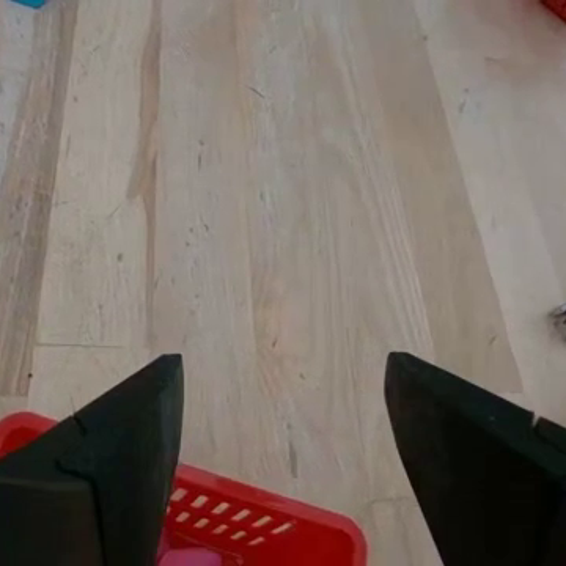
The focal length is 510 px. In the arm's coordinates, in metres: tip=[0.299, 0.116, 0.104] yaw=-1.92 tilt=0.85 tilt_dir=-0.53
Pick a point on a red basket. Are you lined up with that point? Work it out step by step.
Red basket: at (230, 518)
Where the gripper would land if lowered straight down: (205, 453)
Error right in the image ≈ 0.003 m
Error up in the image ≈ -0.025 m
Image right, in the arm's axes = (cos(yaw), sin(yaw)) = (cos(-1.92), sin(-1.92)) = (-0.342, -0.940)
Image up, in the arm's axes = (-sin(yaw), cos(yaw)) = (0.940, -0.342)
Move = error right × image right + error up × image up = 0.003 × (-0.342, -0.940) + (-0.025) × (0.940, -0.342) = (-0.025, 0.006) m
Target = tip + move = (0.299, 0.116) + (-0.025, 0.006) = (0.274, 0.122) m
Distance to move = √((-0.025)² + 0.006²) = 0.026 m
Lined up (within 0.02 m)? 0.026 ≥ 0.02, so no
